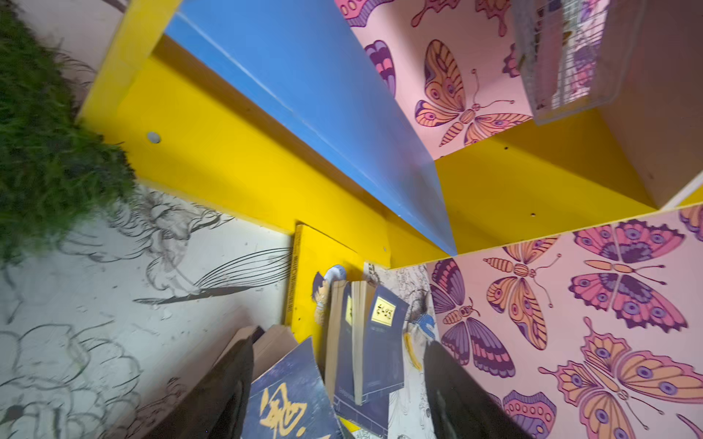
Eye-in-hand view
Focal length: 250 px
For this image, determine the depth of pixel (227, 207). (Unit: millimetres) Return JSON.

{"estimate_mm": 245}

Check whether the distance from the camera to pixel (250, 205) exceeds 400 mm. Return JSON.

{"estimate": false}

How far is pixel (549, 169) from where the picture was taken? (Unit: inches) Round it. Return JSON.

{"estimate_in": 16}

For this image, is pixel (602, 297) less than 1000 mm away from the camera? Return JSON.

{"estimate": true}

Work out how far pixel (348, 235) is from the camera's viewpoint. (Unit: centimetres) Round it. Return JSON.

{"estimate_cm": 41}

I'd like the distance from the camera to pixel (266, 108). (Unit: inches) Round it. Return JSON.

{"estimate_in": 6}

